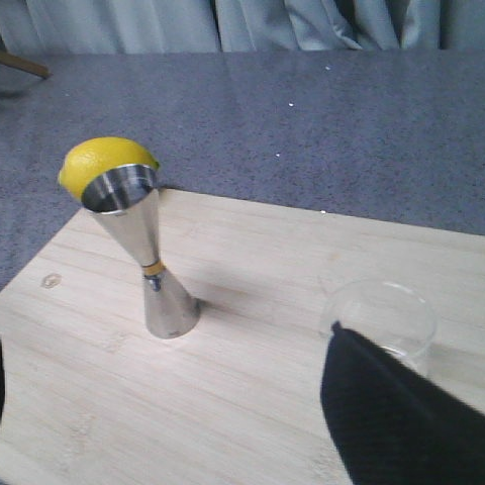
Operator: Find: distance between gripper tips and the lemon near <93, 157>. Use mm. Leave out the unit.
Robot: 337
